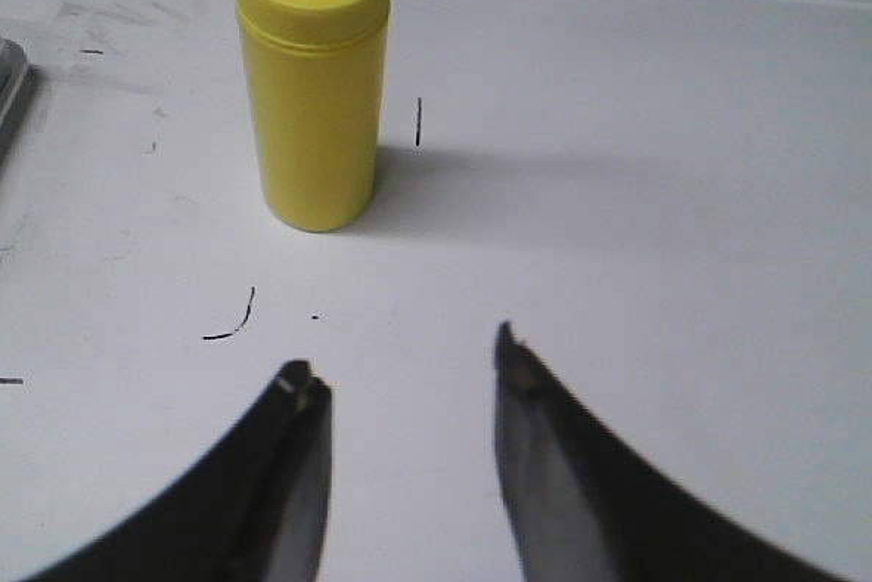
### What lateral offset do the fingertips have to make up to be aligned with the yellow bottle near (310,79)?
It's 3.9 cm left.

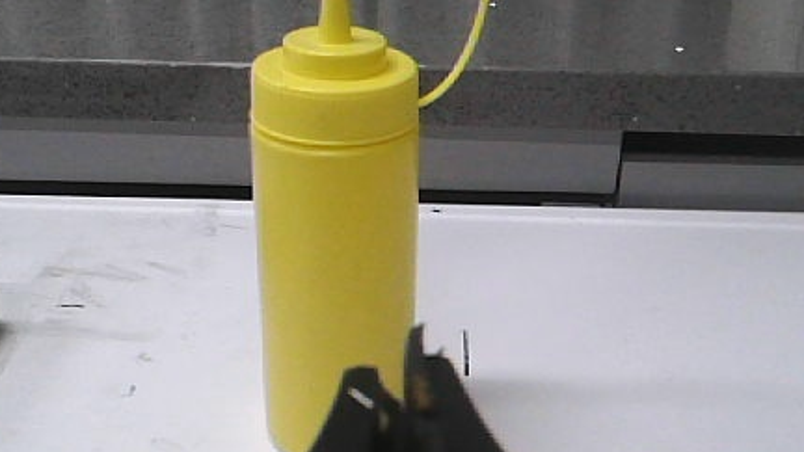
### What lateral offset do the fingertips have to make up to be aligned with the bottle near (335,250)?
It's 2.2 cm left.

